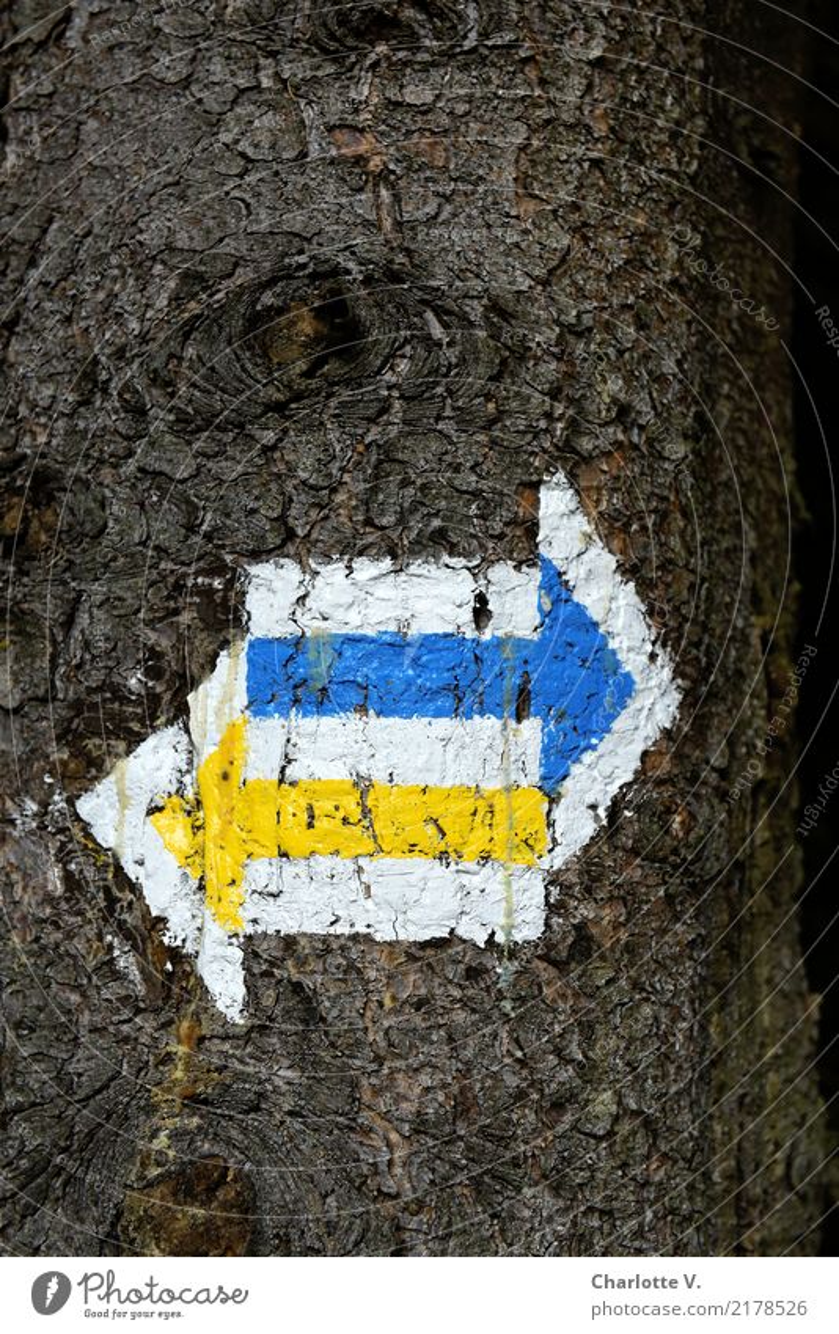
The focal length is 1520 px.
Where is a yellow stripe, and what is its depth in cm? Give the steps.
Pixel: (337, 822)
Edges: (154, 825), (544, 822)
Size in pixels = √((544 − 154)² + (825 − 822)²) = 390 px
Actual size ≈ 14.4 cm
Distance = focal length × actual size / size in pixels = 1520 × 14.4 / 390 = 56.1 cm
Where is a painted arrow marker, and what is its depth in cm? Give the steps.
Pixel: (395, 753)
Edges: (135, 880), (644, 621)
Size in pixels = √((644 − 135)² + (880 − 621)²) = 571 px
Actual size ≈ 21.0 cm
Distance = focal length × actual size / size in pixels = 1520 × 21.0 / 571 = 55.9 cm
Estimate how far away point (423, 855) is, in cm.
56.1
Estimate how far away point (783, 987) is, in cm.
65.8
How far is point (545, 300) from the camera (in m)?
0.556
